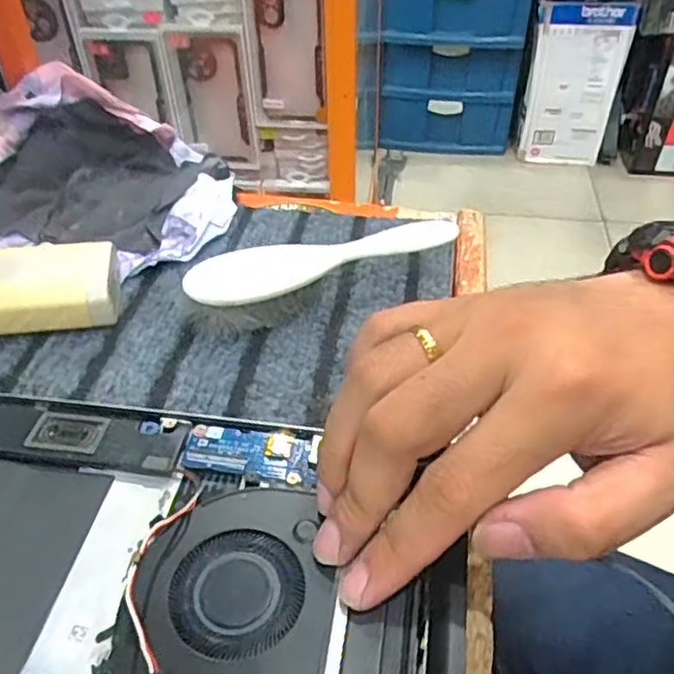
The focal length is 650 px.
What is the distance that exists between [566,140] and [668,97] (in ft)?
0.971

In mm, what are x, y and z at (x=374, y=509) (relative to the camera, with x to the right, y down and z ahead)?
(12, 54, 204)

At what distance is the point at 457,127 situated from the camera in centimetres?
209.1

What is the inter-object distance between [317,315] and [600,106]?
1932 mm

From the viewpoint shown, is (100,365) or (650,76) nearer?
(100,365)

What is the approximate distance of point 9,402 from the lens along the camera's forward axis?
0.905 feet

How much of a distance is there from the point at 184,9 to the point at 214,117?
0.445ft

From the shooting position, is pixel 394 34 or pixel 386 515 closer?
pixel 386 515

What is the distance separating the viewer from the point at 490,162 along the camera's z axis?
2.119 m

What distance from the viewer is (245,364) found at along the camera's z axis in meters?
0.307

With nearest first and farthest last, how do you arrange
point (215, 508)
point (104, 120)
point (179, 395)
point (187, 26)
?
point (215, 508)
point (179, 395)
point (104, 120)
point (187, 26)

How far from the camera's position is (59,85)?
1.275ft

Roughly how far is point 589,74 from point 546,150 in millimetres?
258

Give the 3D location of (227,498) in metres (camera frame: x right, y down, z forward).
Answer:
(-0.039, 0.058, 0.235)

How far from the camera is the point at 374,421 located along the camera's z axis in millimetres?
194

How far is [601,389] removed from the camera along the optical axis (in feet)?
0.609

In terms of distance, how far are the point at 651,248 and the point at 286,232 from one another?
21.3cm

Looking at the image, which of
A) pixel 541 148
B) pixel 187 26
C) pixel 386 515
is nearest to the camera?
pixel 386 515

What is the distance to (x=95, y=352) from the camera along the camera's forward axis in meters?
0.314

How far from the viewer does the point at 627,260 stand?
26.2 centimetres

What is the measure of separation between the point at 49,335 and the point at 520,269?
1676 mm

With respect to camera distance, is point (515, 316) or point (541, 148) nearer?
point (515, 316)

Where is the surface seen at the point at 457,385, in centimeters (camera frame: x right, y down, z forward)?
(3.6, 1.4, 19.3)
